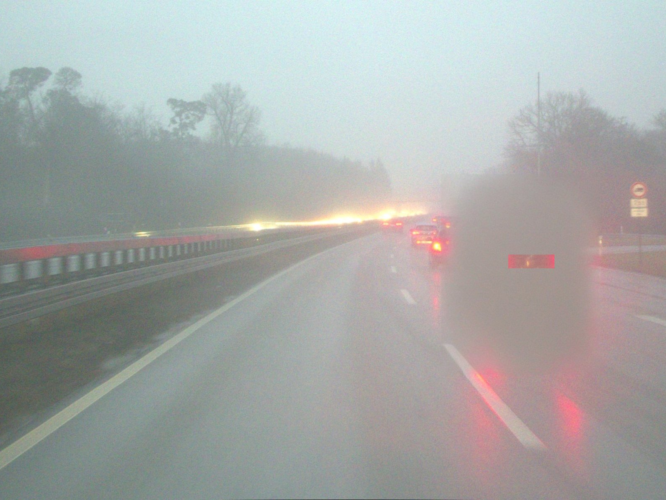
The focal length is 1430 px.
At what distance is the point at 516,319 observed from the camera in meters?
21.6

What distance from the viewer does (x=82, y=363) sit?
50.0ft

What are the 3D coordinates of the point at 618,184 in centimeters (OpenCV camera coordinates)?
(1049, -238, 5228)

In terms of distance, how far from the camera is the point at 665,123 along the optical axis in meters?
51.8

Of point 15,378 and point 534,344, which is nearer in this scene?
point 15,378

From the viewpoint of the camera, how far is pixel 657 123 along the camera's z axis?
170 feet

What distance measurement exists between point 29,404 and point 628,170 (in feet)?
139

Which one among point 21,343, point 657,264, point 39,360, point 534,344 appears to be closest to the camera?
point 39,360

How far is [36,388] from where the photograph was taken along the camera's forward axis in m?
12.9

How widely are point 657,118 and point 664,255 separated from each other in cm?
496

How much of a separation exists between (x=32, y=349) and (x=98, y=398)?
12.6 ft

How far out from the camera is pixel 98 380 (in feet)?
45.6

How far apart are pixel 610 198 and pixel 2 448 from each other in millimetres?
44420

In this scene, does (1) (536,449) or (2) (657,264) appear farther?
(2) (657,264)

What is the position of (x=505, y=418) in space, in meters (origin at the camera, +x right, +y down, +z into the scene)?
(1.40, 1.35, 11.55)

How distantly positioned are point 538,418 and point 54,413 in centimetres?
386

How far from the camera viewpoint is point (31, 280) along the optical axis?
17623 millimetres

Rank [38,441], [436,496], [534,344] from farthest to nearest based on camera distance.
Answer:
[534,344]
[38,441]
[436,496]

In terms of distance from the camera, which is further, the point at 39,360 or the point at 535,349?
the point at 535,349

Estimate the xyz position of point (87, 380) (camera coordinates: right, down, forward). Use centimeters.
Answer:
(-238, 125, 1380)

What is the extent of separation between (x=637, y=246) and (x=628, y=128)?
14.1 feet

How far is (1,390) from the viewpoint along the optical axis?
12716 mm

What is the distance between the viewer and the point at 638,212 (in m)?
52.2
